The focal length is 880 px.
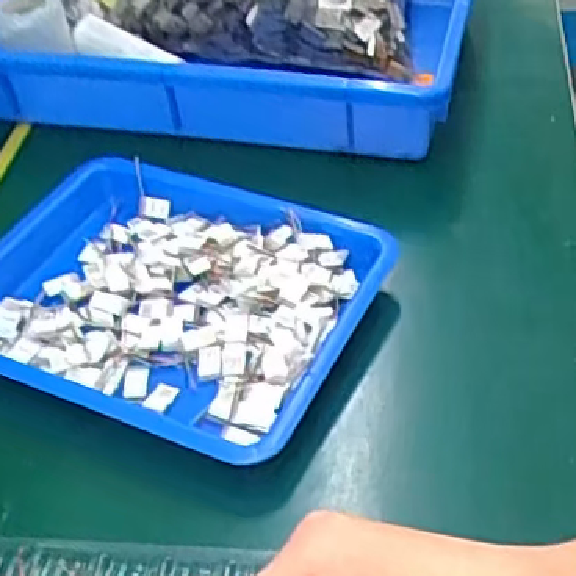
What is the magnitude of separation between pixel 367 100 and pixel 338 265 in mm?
114

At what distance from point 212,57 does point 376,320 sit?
0.279m

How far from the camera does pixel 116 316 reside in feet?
1.625

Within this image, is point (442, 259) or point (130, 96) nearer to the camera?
point (442, 259)

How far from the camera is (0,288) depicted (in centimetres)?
51.2

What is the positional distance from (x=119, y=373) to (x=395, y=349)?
14.8cm

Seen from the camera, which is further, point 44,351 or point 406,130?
point 406,130

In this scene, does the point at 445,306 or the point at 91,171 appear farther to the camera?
the point at 91,171

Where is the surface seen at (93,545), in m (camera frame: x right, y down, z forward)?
(-0.087, 0.115, 0.399)

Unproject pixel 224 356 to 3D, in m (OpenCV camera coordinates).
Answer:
(-0.033, 0.036, 0.465)

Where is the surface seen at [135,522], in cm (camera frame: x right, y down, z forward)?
(-7.0, 10.8, 41.0)

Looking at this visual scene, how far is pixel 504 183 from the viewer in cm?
58.0

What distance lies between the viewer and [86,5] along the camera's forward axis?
0.714 m

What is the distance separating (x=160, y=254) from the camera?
20.50 inches

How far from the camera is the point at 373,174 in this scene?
596mm

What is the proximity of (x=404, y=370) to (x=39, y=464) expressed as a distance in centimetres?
19.0

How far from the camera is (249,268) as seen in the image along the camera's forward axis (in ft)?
1.632

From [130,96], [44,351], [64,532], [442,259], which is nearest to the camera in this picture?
[64,532]

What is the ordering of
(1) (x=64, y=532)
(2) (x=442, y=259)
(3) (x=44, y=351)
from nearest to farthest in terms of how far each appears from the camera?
(1) (x=64, y=532)
(3) (x=44, y=351)
(2) (x=442, y=259)

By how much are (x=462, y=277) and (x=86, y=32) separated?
0.355m

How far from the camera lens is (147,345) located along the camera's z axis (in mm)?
479

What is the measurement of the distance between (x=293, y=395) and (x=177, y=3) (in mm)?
357

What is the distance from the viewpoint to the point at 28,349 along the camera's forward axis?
1.564 feet
